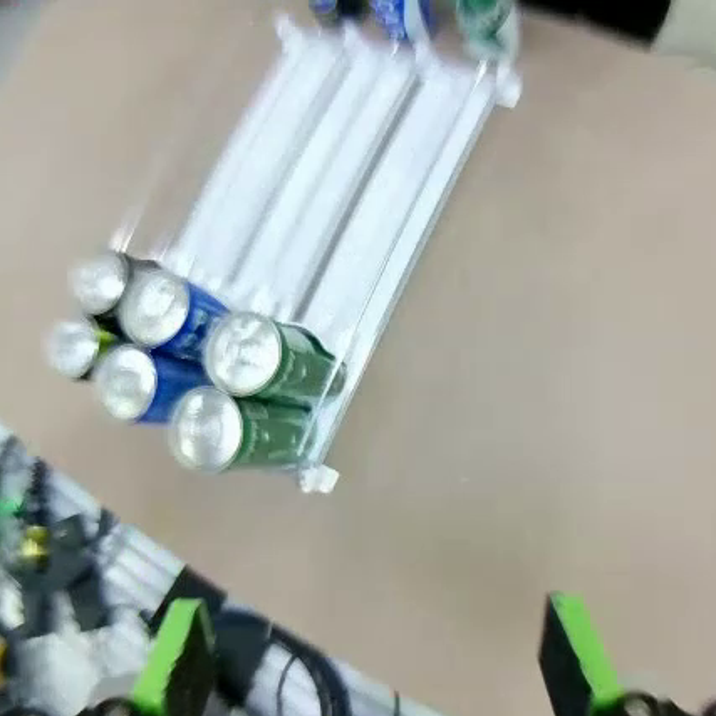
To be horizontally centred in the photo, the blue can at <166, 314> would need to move right.
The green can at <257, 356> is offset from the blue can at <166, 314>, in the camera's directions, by 0.06m right, 0.03m down and 0.02m back.
